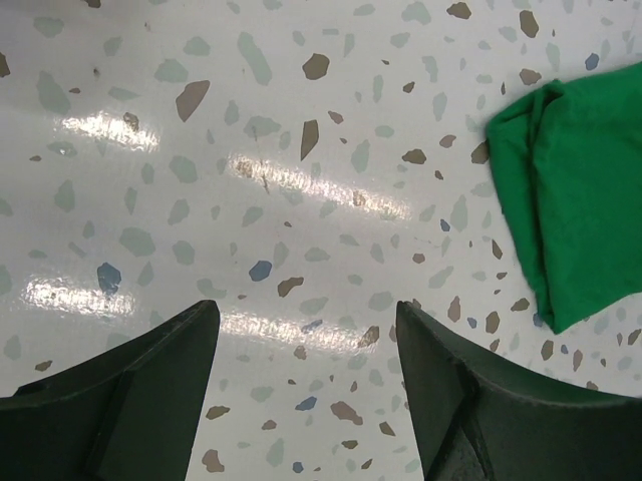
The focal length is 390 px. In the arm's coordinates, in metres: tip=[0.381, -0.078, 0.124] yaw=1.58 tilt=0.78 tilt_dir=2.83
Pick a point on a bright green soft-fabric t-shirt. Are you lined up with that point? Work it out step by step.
Bright green soft-fabric t-shirt: at (565, 145)
Where the gripper would land if lowered vertically: (261, 262)
Offset right in the image ≈ 0.222 m
Offset up in the image ≈ 0.082 m
Image right, in the arm's axes = (cos(yaw), sin(yaw)) = (cos(1.58), sin(1.58)) = (-0.009, 1.000)
Image up, in the arm's axes = (-sin(yaw), cos(yaw)) = (-1.000, -0.009)
Move = offset right × image right + offset up × image up = 0.222 × (-0.009, 1.000) + 0.082 × (-1.000, -0.009) = (-0.084, 0.221) m
Target = tip + move = (0.381, -0.078) + (-0.084, 0.221) = (0.297, 0.143) m
Length of the move = √((-0.084)² + 0.221²) = 0.236 m
Lined up (within 0.02 m)? 0.236 ≥ 0.02, so no
